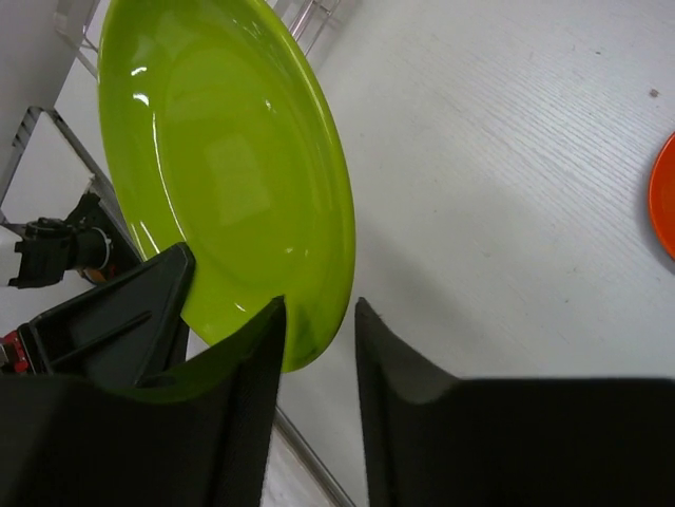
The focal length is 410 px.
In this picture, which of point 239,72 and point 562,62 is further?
point 562,62

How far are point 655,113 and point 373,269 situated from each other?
0.28 m

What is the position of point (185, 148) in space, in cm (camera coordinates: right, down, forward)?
(-6.8, -5.0, 18.4)

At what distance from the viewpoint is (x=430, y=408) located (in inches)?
1.64

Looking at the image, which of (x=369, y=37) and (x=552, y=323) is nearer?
(x=552, y=323)

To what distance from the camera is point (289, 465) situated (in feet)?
1.61

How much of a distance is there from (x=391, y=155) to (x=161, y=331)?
0.31 metres

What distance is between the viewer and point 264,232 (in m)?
0.17

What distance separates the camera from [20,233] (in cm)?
50.4

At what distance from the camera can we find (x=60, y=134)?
2.259 ft

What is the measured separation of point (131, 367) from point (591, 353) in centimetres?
35.2

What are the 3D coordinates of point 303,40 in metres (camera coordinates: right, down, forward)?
(-0.040, -0.255, 0.478)

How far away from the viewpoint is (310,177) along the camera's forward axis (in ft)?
0.48

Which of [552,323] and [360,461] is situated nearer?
[552,323]

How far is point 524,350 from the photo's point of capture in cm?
37.4

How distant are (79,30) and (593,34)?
0.60m

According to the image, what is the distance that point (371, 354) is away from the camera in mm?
92

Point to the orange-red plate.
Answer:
(664, 211)
